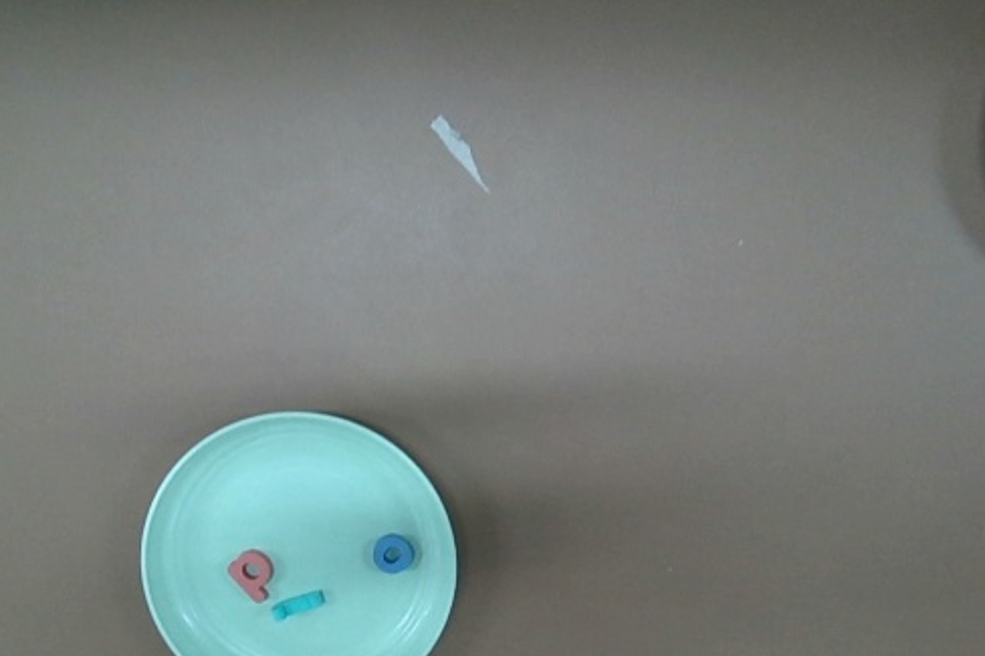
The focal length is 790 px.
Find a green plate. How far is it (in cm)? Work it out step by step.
Location: (307, 489)
Endpoints: (142, 563), (455, 563)
Span in pixels = 455 - 142 = 313 px
Actual span ≈ 19.7 cm
Depth = focal length × actual span / span in pixels = 790 × 19.7 / 313 = 49.7 cm
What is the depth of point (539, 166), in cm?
47.9
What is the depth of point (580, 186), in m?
0.480
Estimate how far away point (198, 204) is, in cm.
48.6
